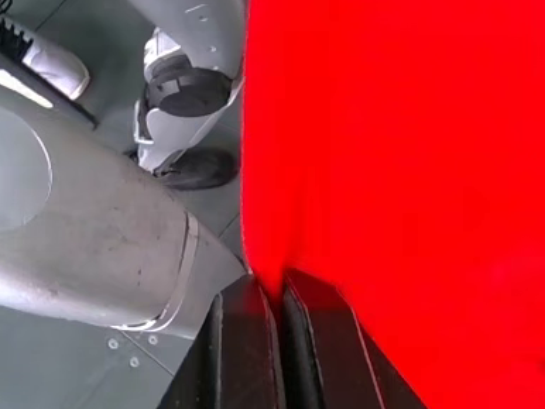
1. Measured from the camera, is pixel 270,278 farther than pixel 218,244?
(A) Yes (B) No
(B)
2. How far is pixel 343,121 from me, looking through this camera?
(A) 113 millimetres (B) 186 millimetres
(A)
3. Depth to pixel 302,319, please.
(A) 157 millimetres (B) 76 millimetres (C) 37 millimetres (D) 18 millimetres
(B)
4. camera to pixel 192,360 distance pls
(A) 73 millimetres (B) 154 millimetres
(A)
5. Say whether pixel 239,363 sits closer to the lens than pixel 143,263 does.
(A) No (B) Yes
(B)
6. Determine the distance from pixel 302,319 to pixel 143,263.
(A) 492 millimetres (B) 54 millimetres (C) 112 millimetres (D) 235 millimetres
(D)
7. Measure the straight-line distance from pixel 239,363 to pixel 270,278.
25 millimetres
